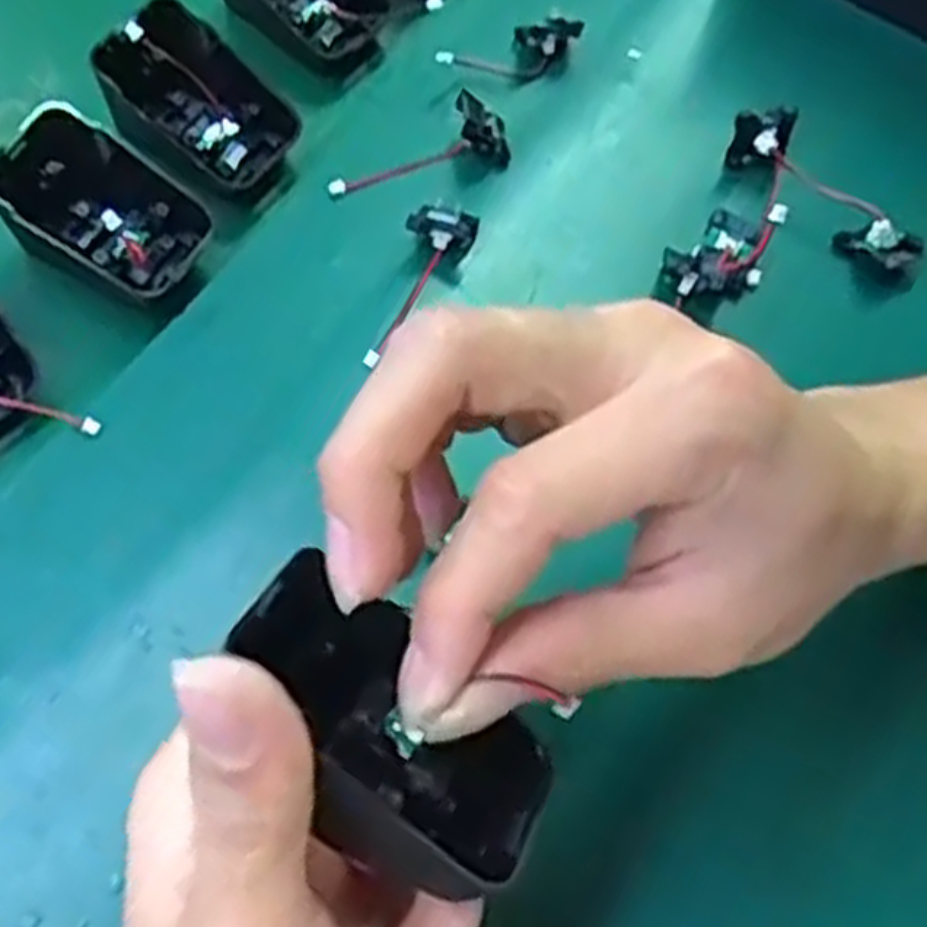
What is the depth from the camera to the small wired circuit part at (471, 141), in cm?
40.8
